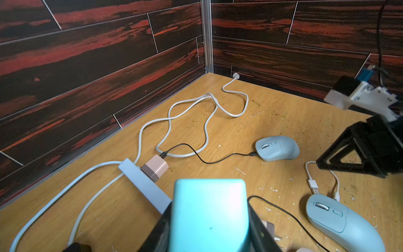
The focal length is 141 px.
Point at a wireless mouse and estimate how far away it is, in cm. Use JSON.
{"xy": [277, 148], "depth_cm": 33.5}
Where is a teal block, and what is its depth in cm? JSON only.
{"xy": [209, 215], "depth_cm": 6.7}
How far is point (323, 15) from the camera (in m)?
0.414
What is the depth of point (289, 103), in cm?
50.1
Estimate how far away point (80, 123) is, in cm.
39.1
